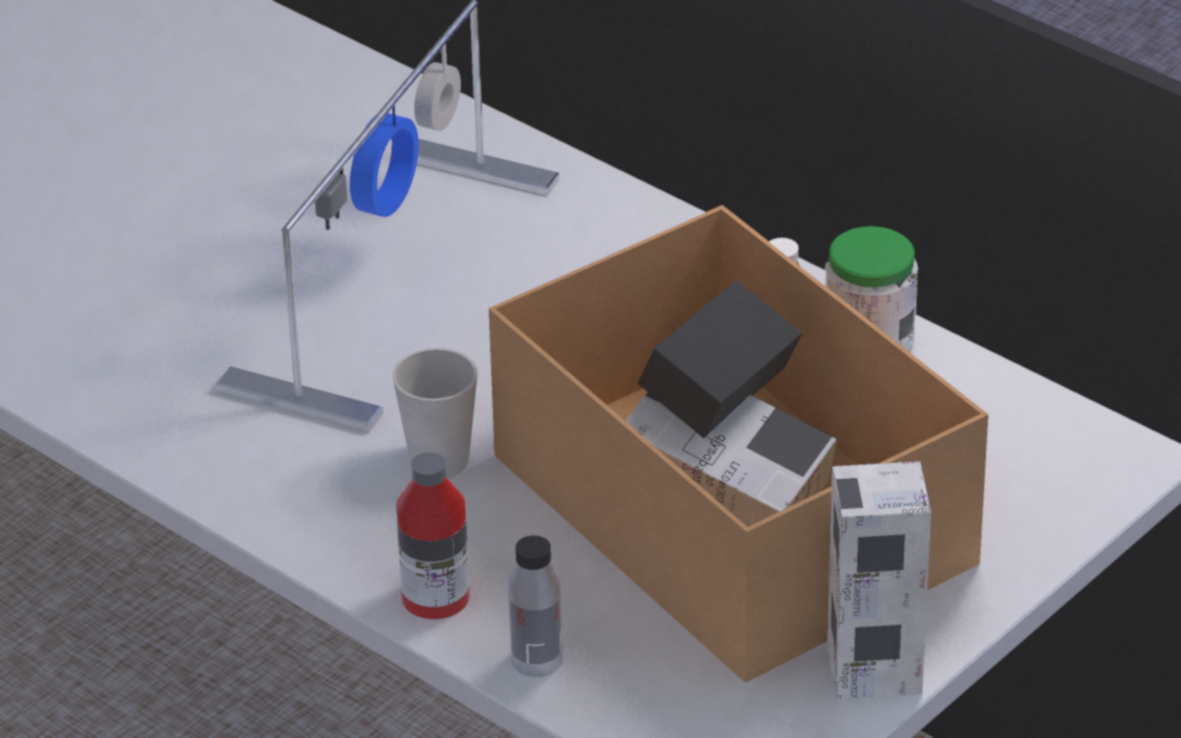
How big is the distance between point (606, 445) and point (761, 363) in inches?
6.53

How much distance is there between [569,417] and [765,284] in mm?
261

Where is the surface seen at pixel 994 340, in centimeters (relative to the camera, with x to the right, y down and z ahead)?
(41.8, -2.9, 415.2)

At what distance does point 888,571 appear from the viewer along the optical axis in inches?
130.84

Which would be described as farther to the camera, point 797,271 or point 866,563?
point 797,271

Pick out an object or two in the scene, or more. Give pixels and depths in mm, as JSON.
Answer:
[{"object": "cup", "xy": [437, 404], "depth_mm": 3580}]

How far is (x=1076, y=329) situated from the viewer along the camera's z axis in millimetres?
4061

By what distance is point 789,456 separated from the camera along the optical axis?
3529mm

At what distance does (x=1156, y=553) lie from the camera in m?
4.145

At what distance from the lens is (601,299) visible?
11.955ft

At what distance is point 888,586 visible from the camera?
333.3 cm

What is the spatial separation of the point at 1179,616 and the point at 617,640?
911 mm

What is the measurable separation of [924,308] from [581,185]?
16.80 inches

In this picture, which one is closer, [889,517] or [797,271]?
[889,517]

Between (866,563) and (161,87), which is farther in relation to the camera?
(161,87)

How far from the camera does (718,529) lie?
3.362 meters

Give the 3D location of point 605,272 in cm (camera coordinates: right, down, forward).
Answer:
(1.4, -8.7, 362.9)

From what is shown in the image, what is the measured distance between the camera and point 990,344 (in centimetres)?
415.9
